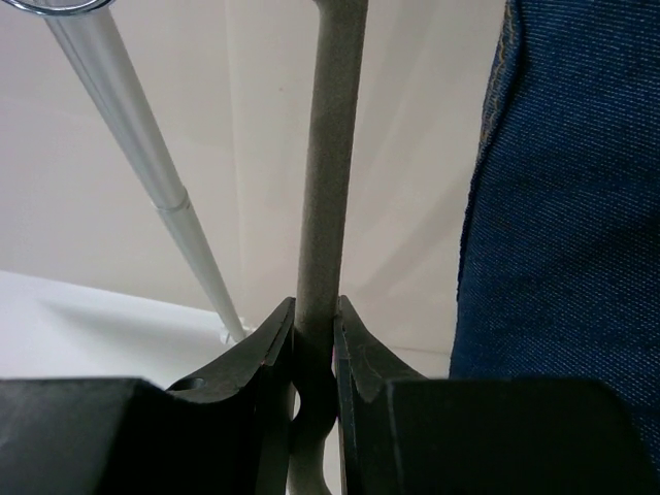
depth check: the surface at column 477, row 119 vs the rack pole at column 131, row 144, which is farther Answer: the surface at column 477, row 119
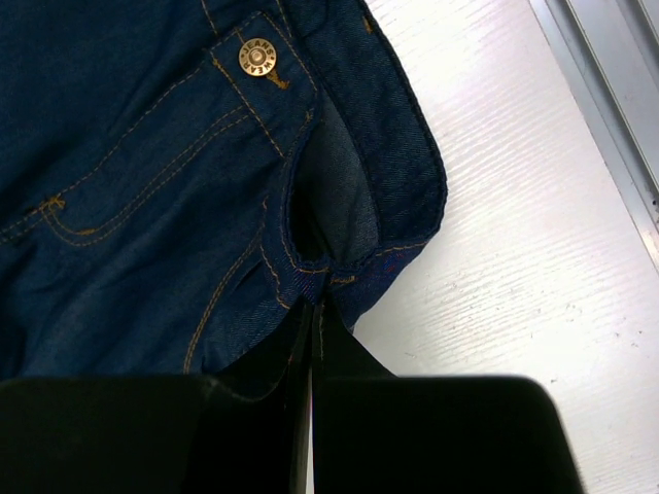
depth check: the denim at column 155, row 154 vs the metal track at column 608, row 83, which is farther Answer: the denim
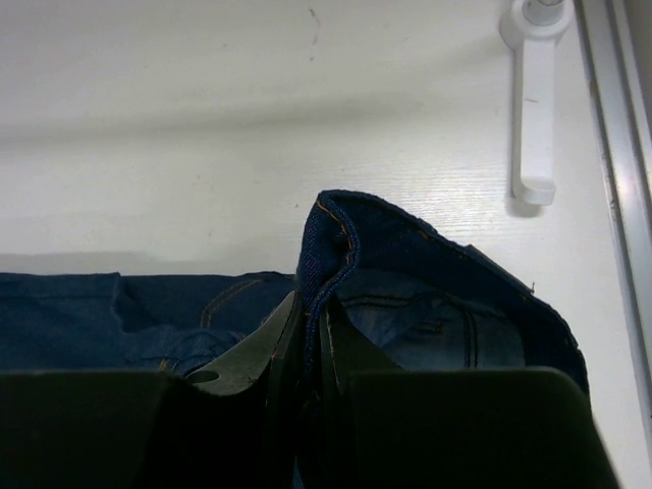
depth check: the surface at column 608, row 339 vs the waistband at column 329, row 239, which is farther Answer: the surface at column 608, row 339
